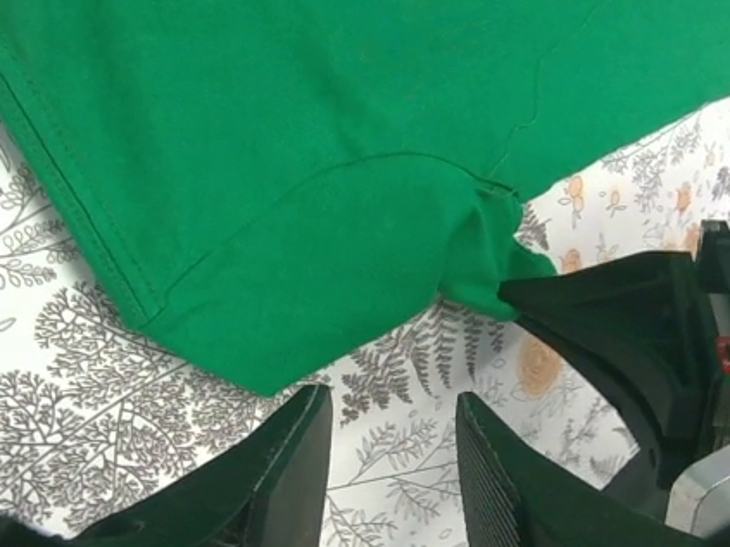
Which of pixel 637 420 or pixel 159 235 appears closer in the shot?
pixel 159 235

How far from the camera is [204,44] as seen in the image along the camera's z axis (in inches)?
8.93

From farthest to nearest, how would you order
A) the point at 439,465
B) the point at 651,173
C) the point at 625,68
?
the point at 651,173, the point at 625,68, the point at 439,465

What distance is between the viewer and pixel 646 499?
467 millimetres

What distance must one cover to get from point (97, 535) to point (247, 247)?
0.575 feet

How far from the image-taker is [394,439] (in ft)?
0.988

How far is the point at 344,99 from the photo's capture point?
0.265 m

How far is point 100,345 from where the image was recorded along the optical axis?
216mm

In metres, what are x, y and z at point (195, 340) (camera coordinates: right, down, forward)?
(-0.057, 0.023, 0.230)

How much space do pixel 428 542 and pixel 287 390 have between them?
0.122m

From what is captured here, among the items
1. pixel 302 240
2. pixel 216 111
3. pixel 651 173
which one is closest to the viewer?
pixel 216 111

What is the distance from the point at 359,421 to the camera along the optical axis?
28.7cm

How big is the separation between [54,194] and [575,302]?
209 mm

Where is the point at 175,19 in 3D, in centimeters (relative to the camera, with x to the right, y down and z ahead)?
(-5.9, -7.9, 22.0)

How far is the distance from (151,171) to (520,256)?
0.595ft

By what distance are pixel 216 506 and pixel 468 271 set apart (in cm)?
23.5

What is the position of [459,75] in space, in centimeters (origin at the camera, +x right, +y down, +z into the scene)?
(4.2, -8.8, 30.6)

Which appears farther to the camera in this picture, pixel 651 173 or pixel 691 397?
pixel 651 173

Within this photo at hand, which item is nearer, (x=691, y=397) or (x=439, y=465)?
(x=691, y=397)

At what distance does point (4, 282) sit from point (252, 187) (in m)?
0.084

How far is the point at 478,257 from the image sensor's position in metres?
0.307

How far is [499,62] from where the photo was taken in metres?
0.323

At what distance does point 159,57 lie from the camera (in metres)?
0.217
